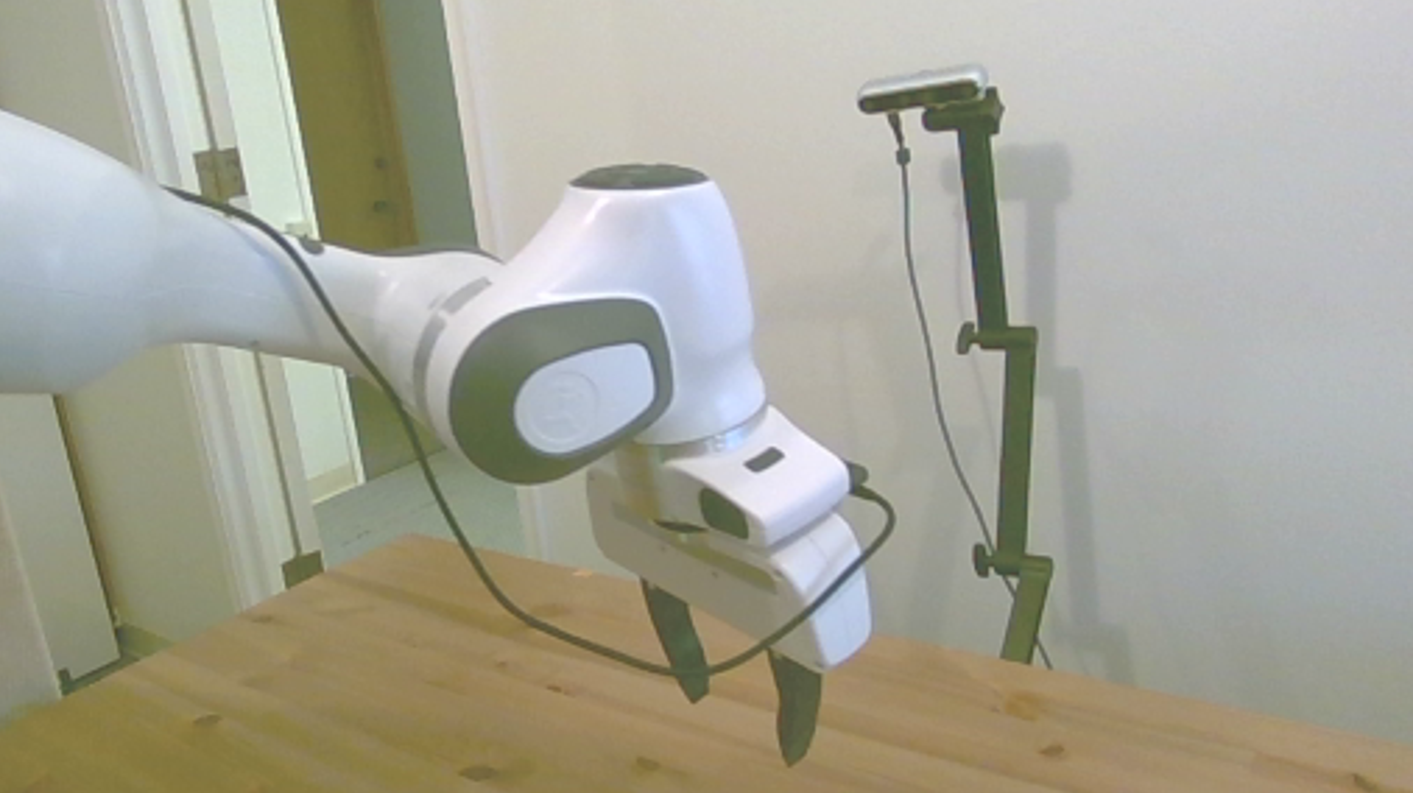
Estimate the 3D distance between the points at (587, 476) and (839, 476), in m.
0.179
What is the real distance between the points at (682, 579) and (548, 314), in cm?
21.1
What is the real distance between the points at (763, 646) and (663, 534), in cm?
8.3
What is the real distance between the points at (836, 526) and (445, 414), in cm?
20.2
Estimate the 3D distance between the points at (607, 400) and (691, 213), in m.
0.097
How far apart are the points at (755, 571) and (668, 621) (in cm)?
12.4
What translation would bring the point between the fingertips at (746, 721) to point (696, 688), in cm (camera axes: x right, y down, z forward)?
-2.8, -1.4, 2.6
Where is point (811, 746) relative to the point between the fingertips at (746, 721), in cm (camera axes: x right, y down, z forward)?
3.1, 0.4, -3.7
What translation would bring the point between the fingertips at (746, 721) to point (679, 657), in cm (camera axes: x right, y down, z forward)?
-4.0, -3.7, 1.2
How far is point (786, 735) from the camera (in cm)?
62.4
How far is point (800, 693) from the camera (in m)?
0.610
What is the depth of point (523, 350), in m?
0.483
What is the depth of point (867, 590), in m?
0.554
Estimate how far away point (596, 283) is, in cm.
50.6
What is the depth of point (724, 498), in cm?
53.7
